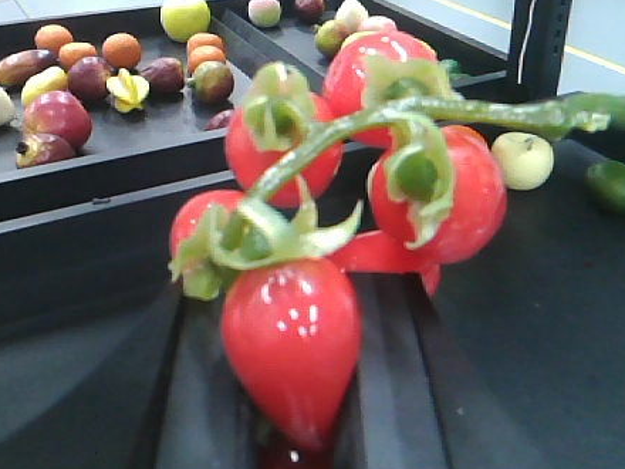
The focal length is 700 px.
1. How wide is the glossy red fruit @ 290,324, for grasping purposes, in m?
0.017
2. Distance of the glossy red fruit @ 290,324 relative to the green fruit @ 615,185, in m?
0.912
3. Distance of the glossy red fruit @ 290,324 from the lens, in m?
0.089
